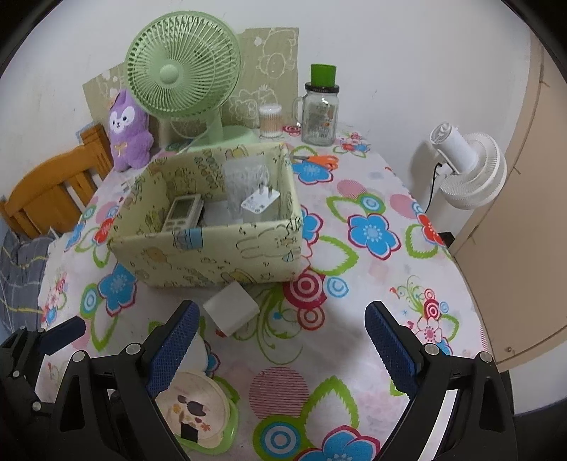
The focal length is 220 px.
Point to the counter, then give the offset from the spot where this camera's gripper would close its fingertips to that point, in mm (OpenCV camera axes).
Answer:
(354, 354), offset (74, 79, 66)

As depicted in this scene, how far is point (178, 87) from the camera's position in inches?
9.85

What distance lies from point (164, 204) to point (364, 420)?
1.215 ft

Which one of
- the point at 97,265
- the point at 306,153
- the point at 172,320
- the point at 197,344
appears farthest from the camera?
the point at 306,153

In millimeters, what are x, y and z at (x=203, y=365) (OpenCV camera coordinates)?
(-76, 118, 177)

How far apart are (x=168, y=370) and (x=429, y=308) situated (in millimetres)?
276

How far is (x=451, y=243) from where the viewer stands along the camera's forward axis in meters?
1.113

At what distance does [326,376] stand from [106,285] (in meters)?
0.318

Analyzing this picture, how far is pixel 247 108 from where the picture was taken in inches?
19.30

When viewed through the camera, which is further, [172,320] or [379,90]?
[379,90]

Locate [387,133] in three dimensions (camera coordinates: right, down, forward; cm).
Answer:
(34.0, -35.2, 58.3)

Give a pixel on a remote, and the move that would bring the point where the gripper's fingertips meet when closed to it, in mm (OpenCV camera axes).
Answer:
[182,211], offset (-140, -80, 152)

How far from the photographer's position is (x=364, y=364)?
188 millimetres

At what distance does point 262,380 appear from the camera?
0.601ft

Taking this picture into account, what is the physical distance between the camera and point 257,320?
0.224m

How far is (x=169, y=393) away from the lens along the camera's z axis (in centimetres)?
14.8

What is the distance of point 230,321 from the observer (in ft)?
0.653

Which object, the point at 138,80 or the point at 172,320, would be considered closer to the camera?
the point at 172,320

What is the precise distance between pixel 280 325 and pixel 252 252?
0.087m

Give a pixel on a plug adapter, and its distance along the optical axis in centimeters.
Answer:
(260,205), 24.1 centimeters
